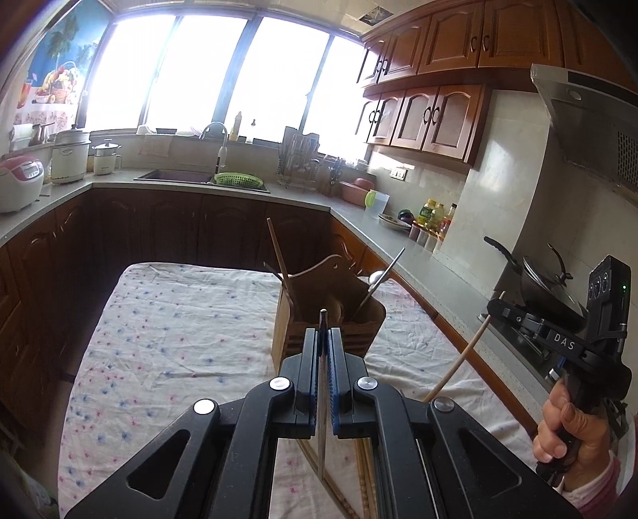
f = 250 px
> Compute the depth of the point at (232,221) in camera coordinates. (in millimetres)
about 1318 millimetres
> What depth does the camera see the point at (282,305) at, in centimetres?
about 35.5 centimetres
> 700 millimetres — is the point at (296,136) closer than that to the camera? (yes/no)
no
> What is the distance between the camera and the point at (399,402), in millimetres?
about 65 millimetres
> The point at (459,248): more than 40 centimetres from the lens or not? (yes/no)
yes
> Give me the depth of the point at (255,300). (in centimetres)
about 54.5 centimetres
